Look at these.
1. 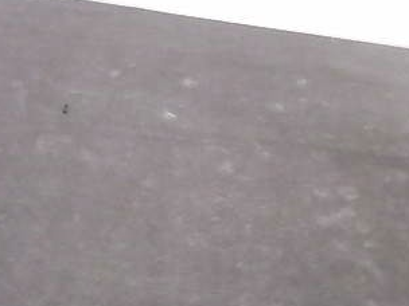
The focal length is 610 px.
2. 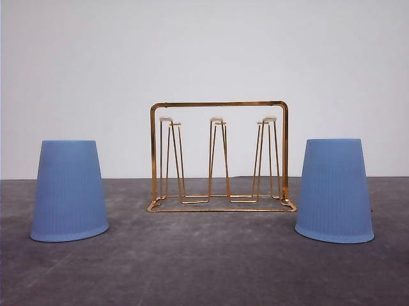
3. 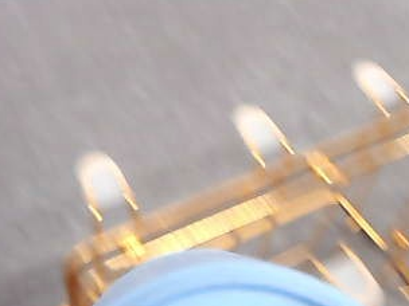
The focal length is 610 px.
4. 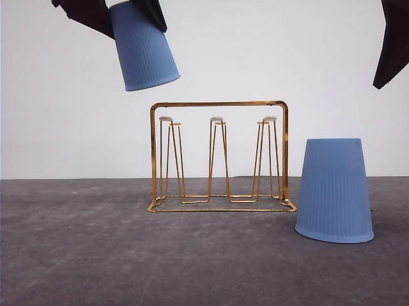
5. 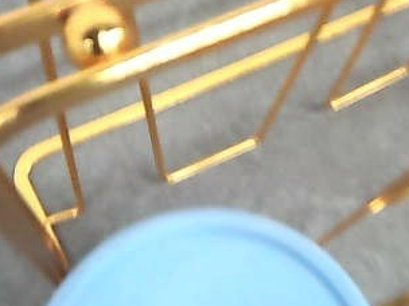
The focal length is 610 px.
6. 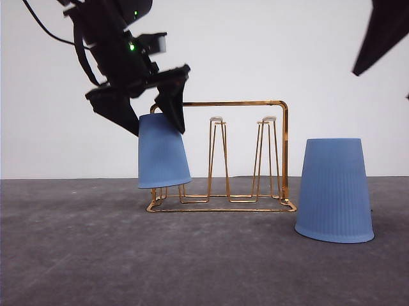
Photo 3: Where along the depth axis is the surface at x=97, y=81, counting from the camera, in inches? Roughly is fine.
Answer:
21 in
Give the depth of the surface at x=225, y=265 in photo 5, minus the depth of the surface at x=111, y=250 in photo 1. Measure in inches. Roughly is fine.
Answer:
-9 in
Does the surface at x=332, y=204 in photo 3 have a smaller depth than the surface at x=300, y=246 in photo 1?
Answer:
No
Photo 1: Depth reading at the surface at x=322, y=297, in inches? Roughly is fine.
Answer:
12 in
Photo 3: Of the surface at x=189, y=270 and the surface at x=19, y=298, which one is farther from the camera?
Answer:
The surface at x=19, y=298
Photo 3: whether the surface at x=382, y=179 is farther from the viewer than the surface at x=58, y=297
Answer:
Yes
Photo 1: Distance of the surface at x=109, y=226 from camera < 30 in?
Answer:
Yes
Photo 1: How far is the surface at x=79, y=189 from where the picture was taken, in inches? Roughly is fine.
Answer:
14 in
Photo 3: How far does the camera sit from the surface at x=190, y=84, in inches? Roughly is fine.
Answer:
21 in
